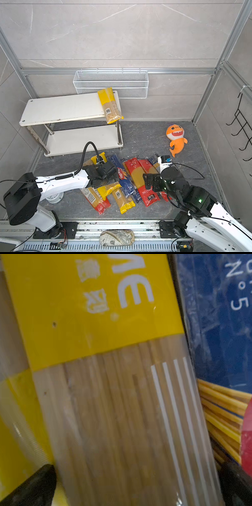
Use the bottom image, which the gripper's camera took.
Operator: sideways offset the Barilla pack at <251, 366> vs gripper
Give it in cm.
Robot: 5.8 to the right
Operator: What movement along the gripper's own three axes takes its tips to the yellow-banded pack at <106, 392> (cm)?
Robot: 1.3 to the left / 4.9 up / 0.4 forward
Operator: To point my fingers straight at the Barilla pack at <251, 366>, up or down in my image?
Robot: up
